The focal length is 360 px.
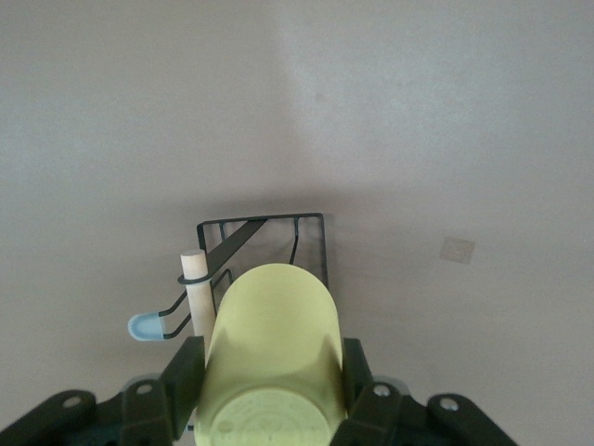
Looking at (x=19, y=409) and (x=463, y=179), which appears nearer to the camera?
(x=463, y=179)

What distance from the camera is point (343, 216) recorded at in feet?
1.180

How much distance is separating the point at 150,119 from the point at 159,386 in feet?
1.032

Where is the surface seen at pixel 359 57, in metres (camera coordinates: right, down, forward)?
(0.055, -0.153, 0.327)

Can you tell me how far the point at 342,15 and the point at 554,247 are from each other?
29.4 centimetres

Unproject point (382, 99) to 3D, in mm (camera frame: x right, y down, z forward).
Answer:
(77, -115, 332)

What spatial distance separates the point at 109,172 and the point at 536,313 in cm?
46.3

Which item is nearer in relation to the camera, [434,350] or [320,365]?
[320,365]

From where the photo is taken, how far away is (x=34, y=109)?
1.235 ft

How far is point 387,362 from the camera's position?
38.7 centimetres

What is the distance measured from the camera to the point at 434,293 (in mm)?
364

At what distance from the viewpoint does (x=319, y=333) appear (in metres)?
0.150

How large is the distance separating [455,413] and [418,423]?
0.011m

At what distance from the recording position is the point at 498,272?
0.352m

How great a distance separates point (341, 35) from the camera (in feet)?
1.066

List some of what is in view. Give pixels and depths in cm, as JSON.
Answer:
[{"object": "brown table", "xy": [418, 111], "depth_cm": 33.0}, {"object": "black cup holder", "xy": [306, 234], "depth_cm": 36.8}, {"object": "yellow cup", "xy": [272, 362], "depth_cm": 12.9}, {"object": "grey-tipped prong", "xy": [147, 326], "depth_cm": 24.4}]

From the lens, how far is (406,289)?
36.7 cm

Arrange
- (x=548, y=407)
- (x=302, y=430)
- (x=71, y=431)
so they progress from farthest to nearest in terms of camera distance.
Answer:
(x=548, y=407)
(x=302, y=430)
(x=71, y=431)
